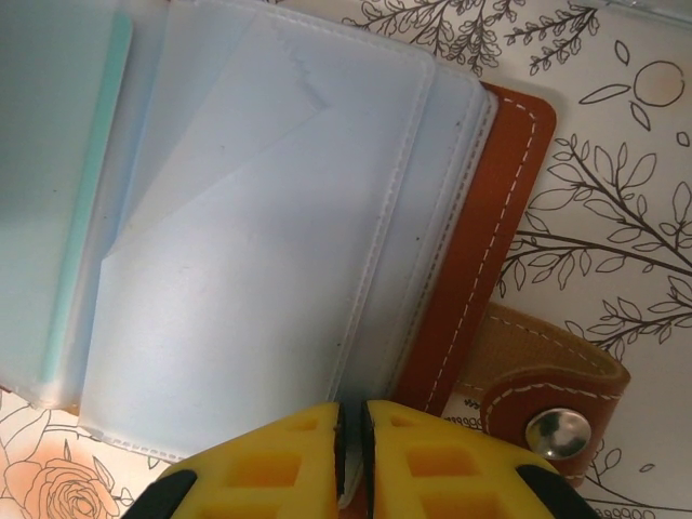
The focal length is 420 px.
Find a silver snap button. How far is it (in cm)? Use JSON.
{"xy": [559, 434], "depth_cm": 7.6}
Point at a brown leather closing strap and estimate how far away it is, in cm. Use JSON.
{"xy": [535, 373], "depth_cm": 8.1}
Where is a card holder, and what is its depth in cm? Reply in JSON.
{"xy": [487, 239], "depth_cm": 8.6}
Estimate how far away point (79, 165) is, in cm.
9.5
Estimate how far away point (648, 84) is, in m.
0.082
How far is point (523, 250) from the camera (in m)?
0.089
